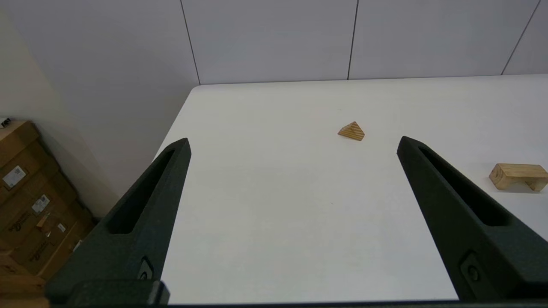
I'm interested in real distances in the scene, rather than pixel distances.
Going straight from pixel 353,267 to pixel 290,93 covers 45.0 cm.
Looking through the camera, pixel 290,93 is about 67.6 cm away.
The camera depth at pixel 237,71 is 70.9 cm.
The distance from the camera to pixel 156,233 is 8.2 cm.
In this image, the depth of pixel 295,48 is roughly 67.2 cm.
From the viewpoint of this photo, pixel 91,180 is 97.3 cm away.
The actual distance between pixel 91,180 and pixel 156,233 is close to 109.0 cm.
